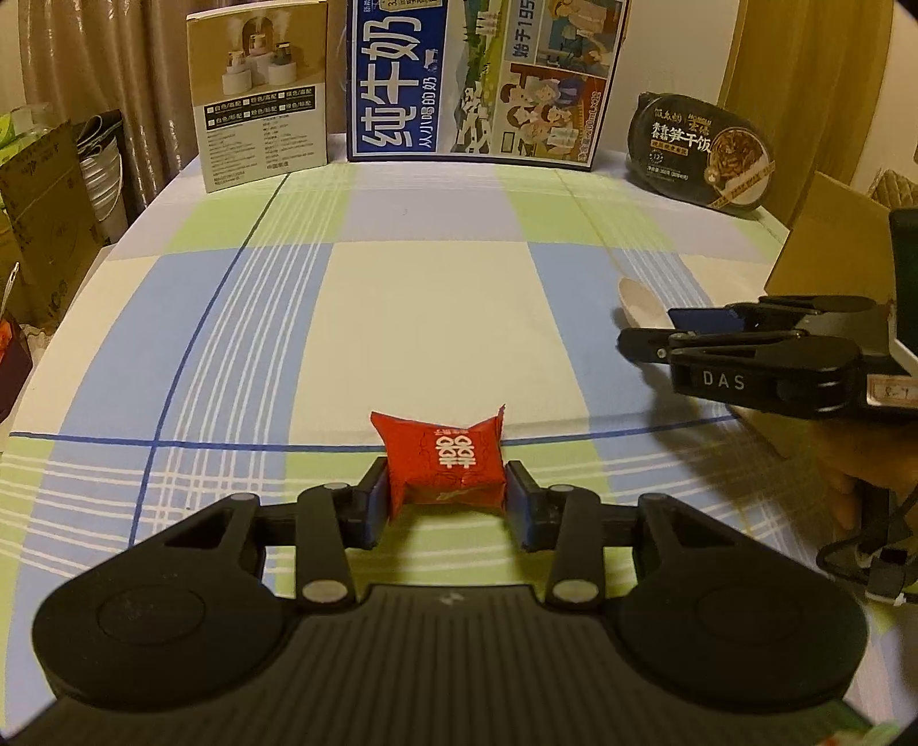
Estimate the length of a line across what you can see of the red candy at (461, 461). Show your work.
Actual size ≈ 4.1 cm
Endpoints: (387, 465), (502, 460)
Size in pixels = √((502 − 387)² + (465 − 460)²) = 115 px
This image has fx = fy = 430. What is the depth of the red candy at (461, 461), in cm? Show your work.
Depth = focal length × actual size / size in pixels = 430 × 4.1 / 115 = 15.3 cm
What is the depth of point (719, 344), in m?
0.16
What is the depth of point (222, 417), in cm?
18.7
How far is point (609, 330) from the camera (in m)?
0.25
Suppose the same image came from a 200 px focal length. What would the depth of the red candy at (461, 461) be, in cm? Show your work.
Depth = focal length × actual size / size in pixels = 200 × 4.1 / 115 = 7.1 cm
